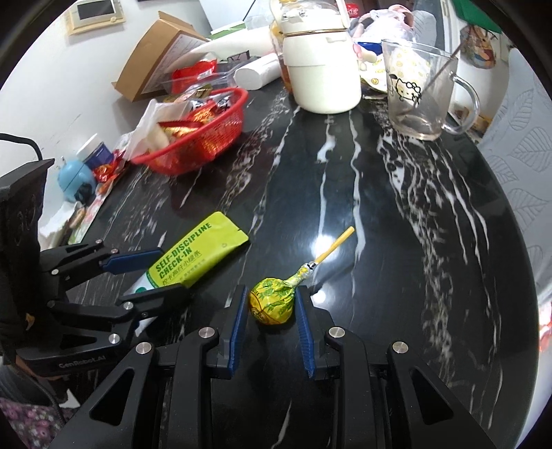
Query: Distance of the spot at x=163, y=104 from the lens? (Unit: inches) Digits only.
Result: 7.7
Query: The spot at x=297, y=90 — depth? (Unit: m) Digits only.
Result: 0.235
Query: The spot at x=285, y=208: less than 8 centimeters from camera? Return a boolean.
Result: False
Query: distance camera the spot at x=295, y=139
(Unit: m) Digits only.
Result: 0.231
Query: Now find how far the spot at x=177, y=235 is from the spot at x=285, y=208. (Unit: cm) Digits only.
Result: 10.9
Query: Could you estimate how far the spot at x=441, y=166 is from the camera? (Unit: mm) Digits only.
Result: 155
